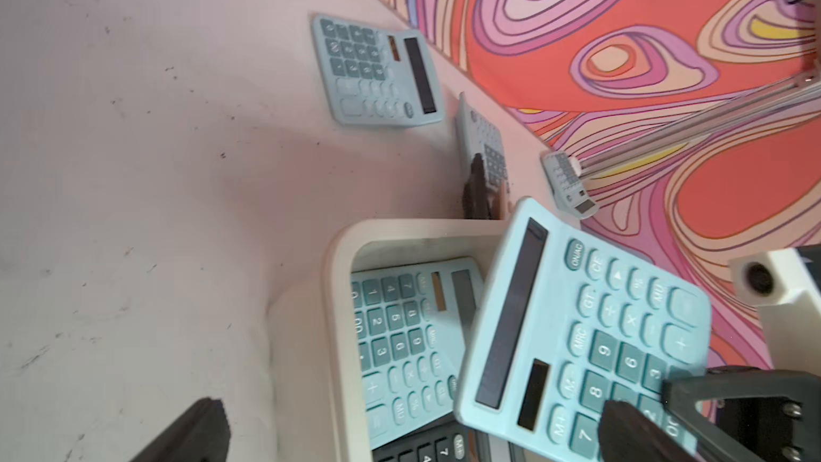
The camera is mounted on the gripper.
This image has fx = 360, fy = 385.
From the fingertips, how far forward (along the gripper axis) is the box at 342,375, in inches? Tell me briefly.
Approx. 2.1 inches.
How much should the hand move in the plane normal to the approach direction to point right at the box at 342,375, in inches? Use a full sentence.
The gripper should go 1.6 inches to the left and 1.8 inches down.
